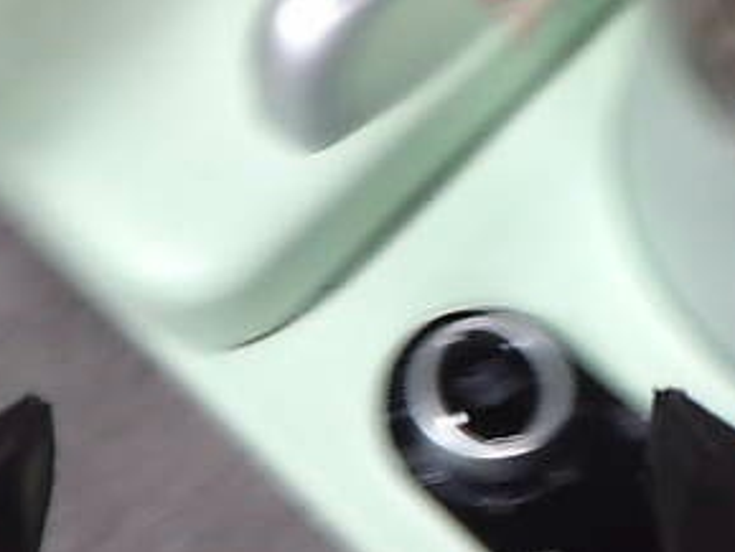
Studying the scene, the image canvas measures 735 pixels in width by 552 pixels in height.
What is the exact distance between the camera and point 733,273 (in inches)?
9.58

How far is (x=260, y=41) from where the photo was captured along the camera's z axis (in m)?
0.249

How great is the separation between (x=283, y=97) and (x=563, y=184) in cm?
8.3

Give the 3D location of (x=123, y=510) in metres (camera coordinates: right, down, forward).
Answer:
(-0.068, 0.065, 0.326)

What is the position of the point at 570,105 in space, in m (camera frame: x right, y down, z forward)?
(0.055, -0.046, 0.307)

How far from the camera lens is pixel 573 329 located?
282mm

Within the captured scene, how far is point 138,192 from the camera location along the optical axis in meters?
0.266

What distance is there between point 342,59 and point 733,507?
167mm

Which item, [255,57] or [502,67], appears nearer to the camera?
[255,57]

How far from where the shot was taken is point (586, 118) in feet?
1.001

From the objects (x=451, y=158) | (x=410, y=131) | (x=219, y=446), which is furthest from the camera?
(x=219, y=446)

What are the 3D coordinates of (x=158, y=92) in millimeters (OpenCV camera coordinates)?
(-51, -45, 276)

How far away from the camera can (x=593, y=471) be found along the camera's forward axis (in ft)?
0.874

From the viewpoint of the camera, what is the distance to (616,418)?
271 millimetres

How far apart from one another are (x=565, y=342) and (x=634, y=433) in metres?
0.026

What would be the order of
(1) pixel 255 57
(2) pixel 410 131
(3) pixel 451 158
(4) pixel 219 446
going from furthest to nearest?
(4) pixel 219 446 > (3) pixel 451 158 > (2) pixel 410 131 > (1) pixel 255 57

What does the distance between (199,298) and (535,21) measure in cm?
11.0

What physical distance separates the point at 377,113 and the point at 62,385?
138 mm

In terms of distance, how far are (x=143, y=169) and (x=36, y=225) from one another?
38mm

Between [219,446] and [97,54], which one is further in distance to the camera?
[219,446]

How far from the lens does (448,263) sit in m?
0.290

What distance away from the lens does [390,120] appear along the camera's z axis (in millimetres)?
270

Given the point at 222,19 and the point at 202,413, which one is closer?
the point at 222,19
